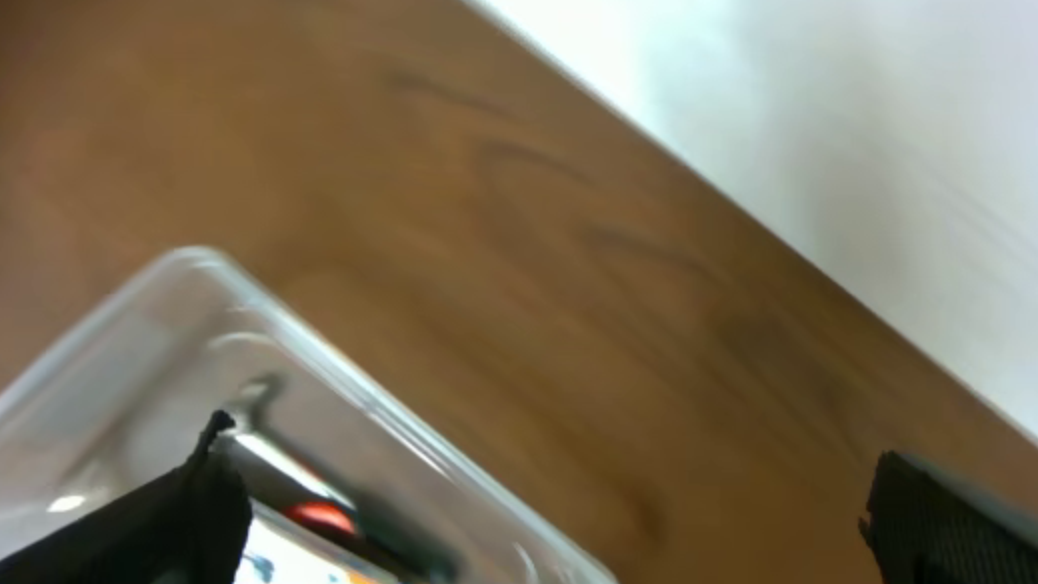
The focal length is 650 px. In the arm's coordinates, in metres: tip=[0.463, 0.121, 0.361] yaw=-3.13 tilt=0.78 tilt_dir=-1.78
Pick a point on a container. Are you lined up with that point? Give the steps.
Container: pixel (89, 429)
Where the gripper would land if lowered straight down: (437, 492)
Error right in the image ≈ -0.221 m
Error up in the image ≈ 0.036 m
Image right, in the arm's axes = (cos(yaw), sin(yaw)) = (cos(-3.13), sin(-3.13)) = (-1.000, -0.012)
Image up, in the arm's axes = (-sin(yaw), cos(yaw)) = (0.012, -1.000)
Move = error right × image right + error up × image up = -0.221 × (-1.000, -0.012) + 0.036 × (0.012, -1.000) = (0.221, -0.033) m
New position = tip + move = (0.463, 0.121) + (0.221, -0.033) = (0.684, 0.088) m
Distance to move = √(0.221² + (-0.033)²) = 0.223 m
Lined up (within 0.02 m)? 0.223 ≥ 0.02, so no
